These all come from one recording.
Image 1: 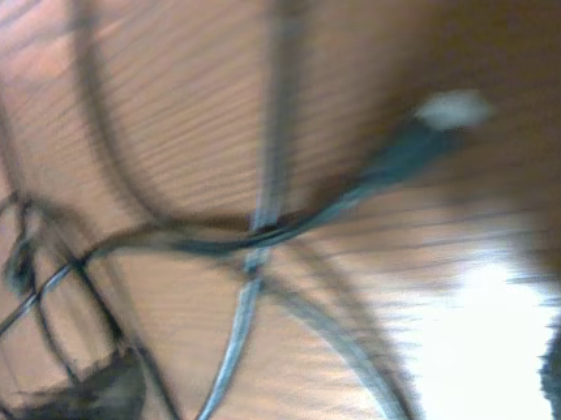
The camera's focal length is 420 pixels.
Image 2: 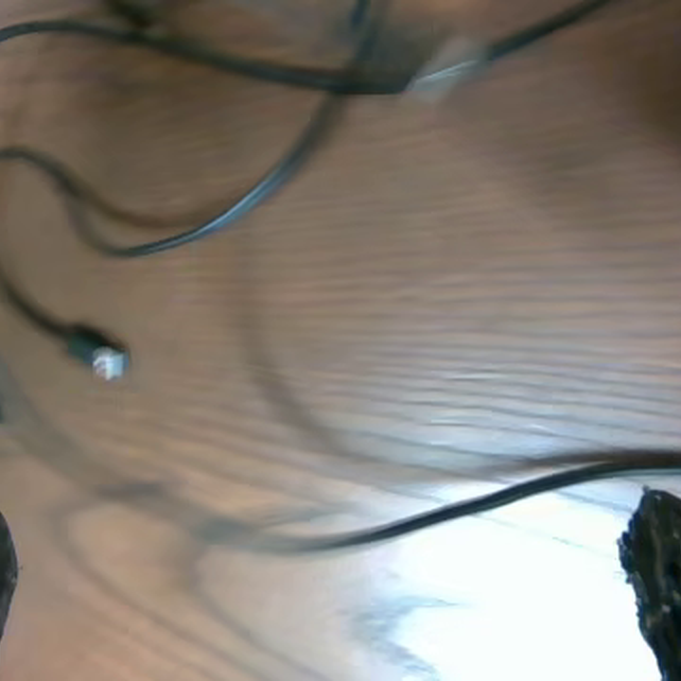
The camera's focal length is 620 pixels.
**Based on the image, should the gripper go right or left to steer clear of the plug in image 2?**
right

